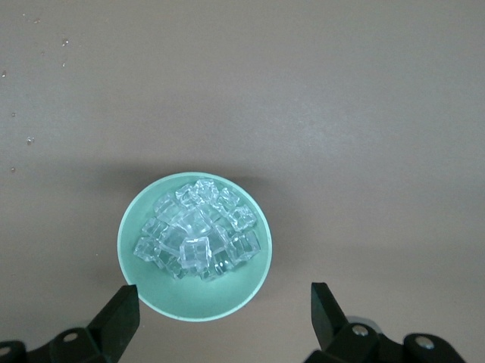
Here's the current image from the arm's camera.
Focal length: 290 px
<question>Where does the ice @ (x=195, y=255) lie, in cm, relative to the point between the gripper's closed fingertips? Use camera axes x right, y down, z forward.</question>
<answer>(-3.6, 1.0, 11.7)</answer>
